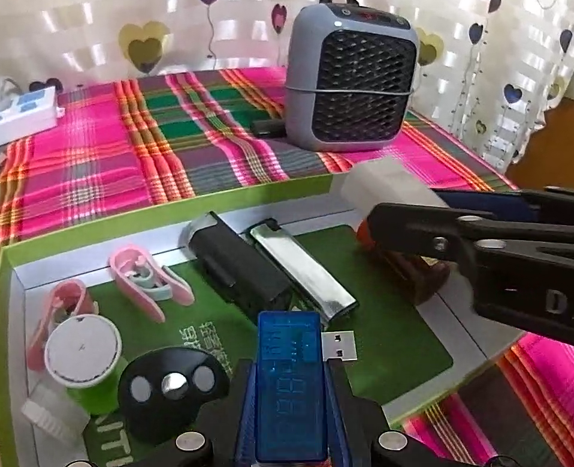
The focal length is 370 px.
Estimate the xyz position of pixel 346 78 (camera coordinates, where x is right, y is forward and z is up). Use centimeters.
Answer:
(4.6, 27.4, 12.4)

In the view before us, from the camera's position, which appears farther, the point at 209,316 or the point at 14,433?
the point at 209,316

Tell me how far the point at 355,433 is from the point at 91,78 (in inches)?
19.33

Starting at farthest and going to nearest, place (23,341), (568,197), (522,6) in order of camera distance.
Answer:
(522,6)
(23,341)
(568,197)

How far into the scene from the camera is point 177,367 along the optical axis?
13.2 cm

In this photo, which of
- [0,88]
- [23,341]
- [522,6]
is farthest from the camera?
[522,6]

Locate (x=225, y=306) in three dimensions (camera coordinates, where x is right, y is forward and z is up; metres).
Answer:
(-0.032, 0.185, -0.037)

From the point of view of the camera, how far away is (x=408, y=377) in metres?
0.168

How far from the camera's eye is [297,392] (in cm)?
10.6

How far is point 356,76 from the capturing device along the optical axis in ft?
0.900

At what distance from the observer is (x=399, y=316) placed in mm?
197

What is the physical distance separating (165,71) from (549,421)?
21.30 inches

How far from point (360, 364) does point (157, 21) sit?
0.450m

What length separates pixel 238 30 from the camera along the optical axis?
454mm

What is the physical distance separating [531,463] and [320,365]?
0.469 feet

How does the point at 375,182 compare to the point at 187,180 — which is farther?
the point at 187,180

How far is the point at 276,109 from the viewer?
38.6 cm

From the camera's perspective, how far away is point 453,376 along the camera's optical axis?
17.1cm

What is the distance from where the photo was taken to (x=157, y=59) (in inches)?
16.96

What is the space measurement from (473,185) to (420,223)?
252 millimetres

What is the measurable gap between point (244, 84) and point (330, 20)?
0.216 meters

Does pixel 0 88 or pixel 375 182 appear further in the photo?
pixel 0 88

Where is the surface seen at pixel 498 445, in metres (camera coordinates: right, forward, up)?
(0.110, 0.143, -0.105)
